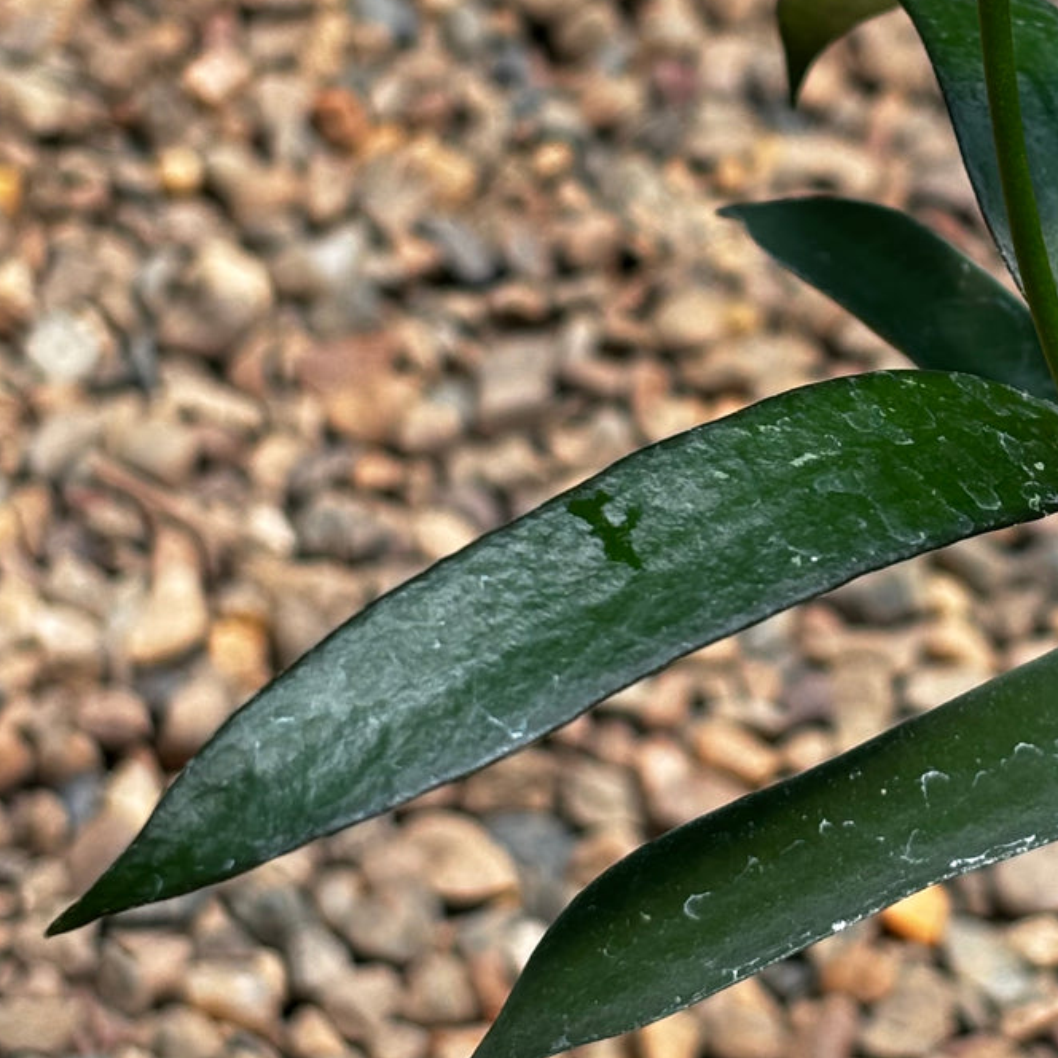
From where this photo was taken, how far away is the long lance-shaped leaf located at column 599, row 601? Maybe 25.7 cm.
